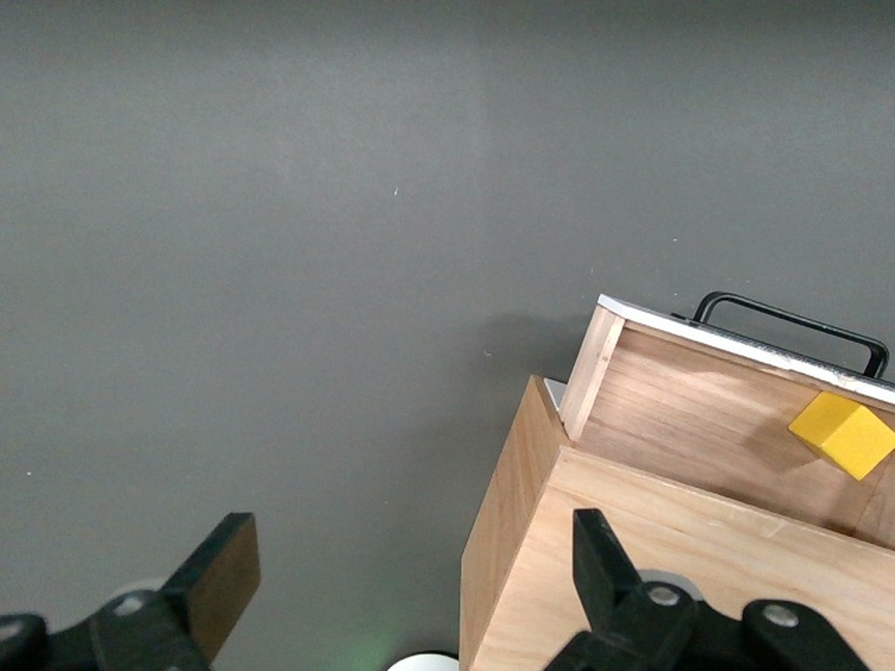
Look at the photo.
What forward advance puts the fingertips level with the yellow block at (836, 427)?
11.0 inches
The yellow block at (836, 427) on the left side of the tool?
nope
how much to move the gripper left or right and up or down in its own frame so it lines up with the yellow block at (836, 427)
right by 12.9 inches, down by 1.3 inches
